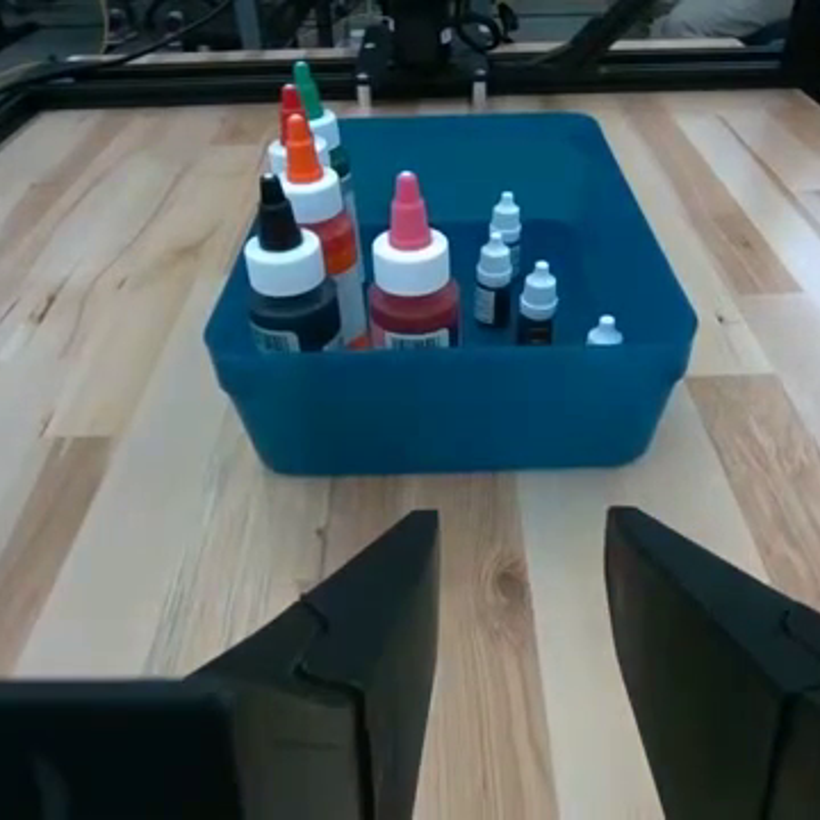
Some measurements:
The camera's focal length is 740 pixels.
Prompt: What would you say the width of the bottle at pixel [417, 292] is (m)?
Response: I'd estimate 0.026 meters.

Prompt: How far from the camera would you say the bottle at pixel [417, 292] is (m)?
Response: Roughly 0.264 meters.

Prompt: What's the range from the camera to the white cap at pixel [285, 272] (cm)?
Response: Depth: 26.3 centimeters.

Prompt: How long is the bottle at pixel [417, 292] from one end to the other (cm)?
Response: Maybe 6.1 centimeters.

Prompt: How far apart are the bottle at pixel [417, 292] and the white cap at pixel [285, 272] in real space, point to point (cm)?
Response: roughly 4.8 centimeters

